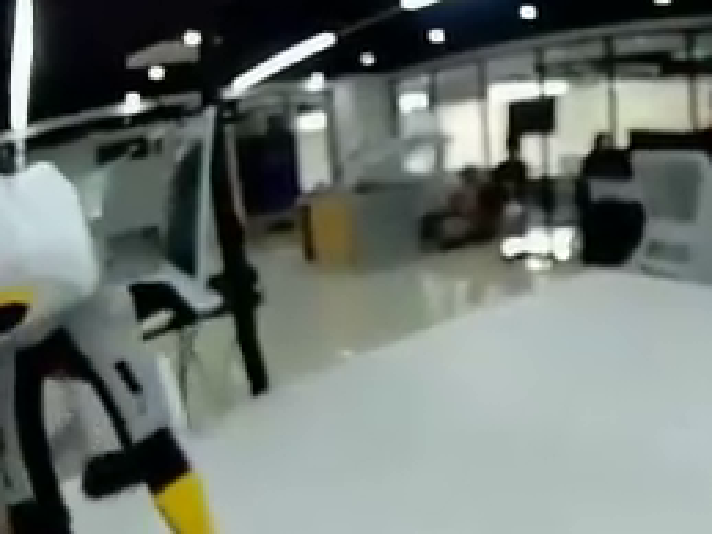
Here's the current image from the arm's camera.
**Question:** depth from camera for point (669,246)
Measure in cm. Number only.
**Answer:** 216.8

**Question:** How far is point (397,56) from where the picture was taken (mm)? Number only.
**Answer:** 5959

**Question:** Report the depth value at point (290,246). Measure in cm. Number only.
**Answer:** 576.7

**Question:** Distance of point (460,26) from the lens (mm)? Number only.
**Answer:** 5718

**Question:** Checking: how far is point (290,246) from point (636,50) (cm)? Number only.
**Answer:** 383.9

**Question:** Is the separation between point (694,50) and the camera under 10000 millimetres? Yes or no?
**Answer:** yes

